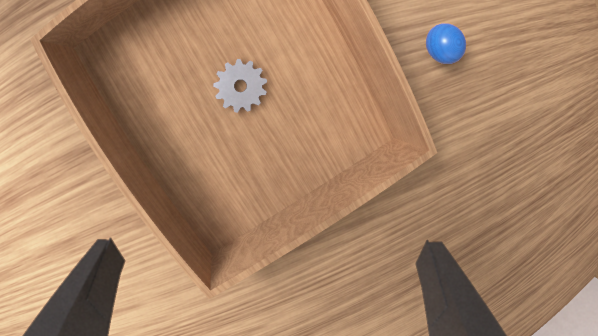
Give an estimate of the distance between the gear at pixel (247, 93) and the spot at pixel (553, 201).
46.5 cm

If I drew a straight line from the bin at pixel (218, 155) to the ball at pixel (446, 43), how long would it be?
22.5 cm

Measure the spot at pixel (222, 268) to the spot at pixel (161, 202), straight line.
7.4 cm

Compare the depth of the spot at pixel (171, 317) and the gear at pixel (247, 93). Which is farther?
The spot at pixel (171, 317)

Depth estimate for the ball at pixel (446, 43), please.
26.2 cm

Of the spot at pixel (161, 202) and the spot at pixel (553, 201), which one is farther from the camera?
The spot at pixel (553, 201)

